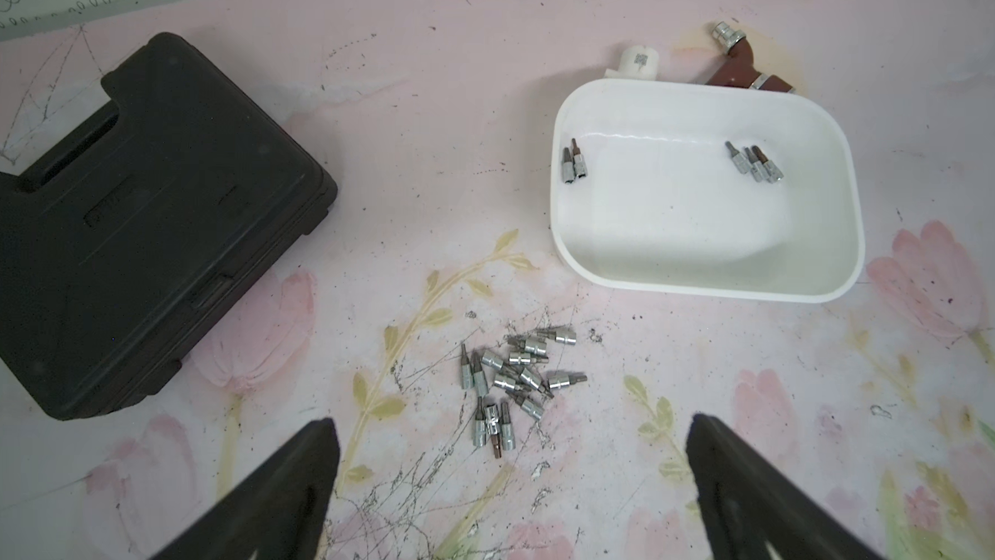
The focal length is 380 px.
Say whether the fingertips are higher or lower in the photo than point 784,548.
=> In the photo, the fingertips appear higher than point 784,548.
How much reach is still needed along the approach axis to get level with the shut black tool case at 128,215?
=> 18.8 cm forward.
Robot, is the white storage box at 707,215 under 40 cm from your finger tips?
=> yes
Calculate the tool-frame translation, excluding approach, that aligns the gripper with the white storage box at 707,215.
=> Go 18.4 cm right and 6.2 cm down.
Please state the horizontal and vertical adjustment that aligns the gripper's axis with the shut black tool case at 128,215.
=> Shift 28.2 cm left and 2.9 cm down.
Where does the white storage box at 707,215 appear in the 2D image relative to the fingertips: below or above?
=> The white storage box at 707,215 appears above the fingertips in the 2D image.
